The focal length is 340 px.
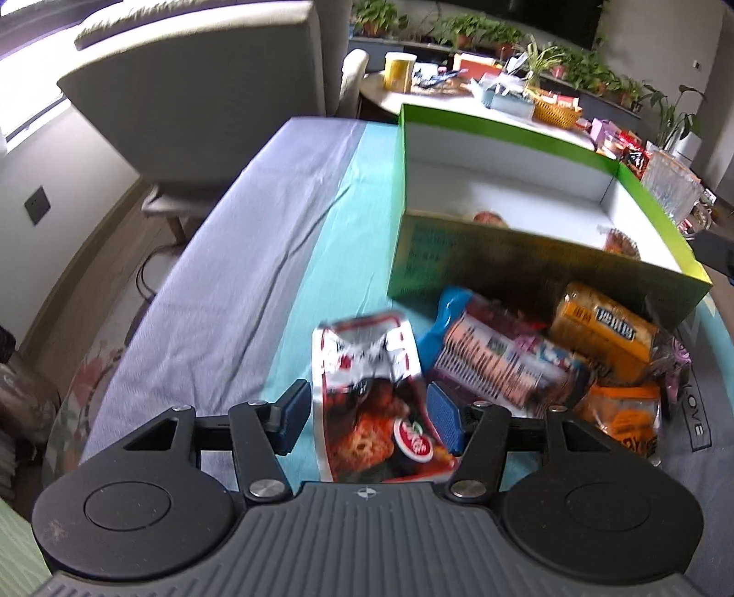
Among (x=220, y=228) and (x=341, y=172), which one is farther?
(x=341, y=172)

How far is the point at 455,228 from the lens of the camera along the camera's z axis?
0.178m

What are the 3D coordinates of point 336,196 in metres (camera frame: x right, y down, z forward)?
(-0.027, -0.099, 0.296)

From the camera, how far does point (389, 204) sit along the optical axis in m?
0.294

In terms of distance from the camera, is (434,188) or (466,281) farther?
(434,188)

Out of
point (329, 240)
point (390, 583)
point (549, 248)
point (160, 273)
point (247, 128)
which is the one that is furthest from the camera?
point (160, 273)

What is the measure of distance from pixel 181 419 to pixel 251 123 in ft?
2.170

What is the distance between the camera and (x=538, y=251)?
18.2cm

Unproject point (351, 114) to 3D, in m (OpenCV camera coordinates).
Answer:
(-0.038, -0.486, 0.772)

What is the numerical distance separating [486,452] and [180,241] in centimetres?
111.1

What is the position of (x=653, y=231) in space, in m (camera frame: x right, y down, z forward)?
(0.294, -0.079, 0.255)

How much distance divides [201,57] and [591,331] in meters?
0.626

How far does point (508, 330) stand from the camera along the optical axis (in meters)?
0.168

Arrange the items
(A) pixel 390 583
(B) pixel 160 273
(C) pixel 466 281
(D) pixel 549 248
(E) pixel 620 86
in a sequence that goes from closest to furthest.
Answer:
(A) pixel 390 583 → (D) pixel 549 248 → (C) pixel 466 281 → (B) pixel 160 273 → (E) pixel 620 86

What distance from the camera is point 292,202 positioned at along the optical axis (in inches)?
11.28

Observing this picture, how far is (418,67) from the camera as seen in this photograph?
0.931m

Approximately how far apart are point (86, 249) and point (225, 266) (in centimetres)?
108.6

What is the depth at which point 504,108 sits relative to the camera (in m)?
0.812

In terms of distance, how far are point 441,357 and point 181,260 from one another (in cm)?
19.9

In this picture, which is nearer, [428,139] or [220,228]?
[220,228]

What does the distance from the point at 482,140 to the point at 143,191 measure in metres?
1.382

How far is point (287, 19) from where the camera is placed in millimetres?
356

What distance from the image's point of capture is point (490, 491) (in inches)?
2.40
